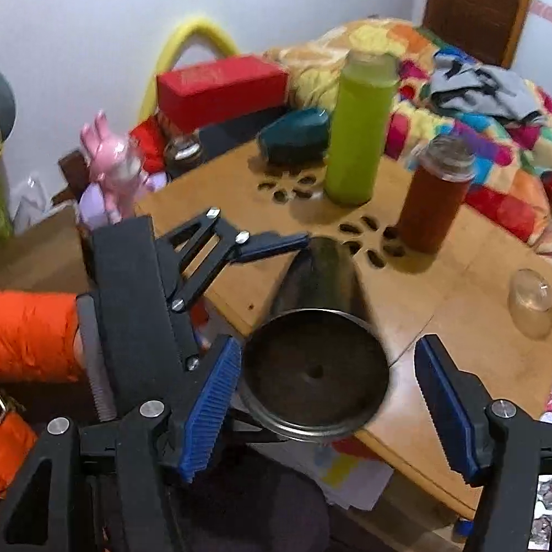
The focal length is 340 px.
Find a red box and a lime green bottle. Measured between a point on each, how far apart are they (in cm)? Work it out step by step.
Red box: pixel (201, 94), depth ~ 59.2 cm
Lime green bottle: pixel (369, 77), depth ~ 30.2 cm
Offset in the image plane ~ 32.4 cm
Depth offset = 59.2 - 30.2 = 29.0 cm
Distance = sqrt(offset in the image plane**2 + depth offset**2) = sqrt(32.4**2 + 29.0**2) = 43.5 cm
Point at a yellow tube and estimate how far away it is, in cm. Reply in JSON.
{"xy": [201, 25], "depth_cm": 115.8}
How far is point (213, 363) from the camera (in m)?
0.094
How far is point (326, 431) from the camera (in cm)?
12.2
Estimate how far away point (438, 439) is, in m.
0.253
